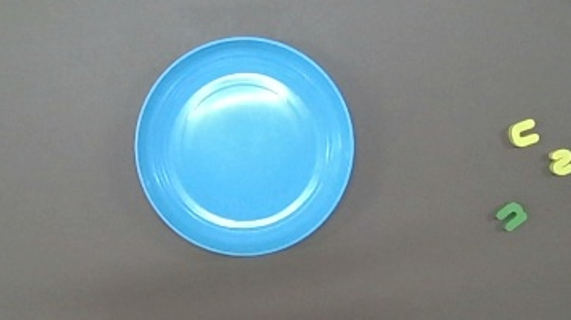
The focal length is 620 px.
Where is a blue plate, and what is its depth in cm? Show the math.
Position in the image: (246, 131)
Edge pixels: (167, 69), (321, 222)
Size in the image = √((321 - 167)² + (222 - 69)²) = 217 px
True size ≈ 19.7 cm
Distance from the camera = focal length · true size / size in the image = 620 · 19.7 / 217 = 56.3 cm
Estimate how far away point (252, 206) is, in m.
0.580
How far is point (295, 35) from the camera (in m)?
0.572
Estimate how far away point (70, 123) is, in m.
0.578
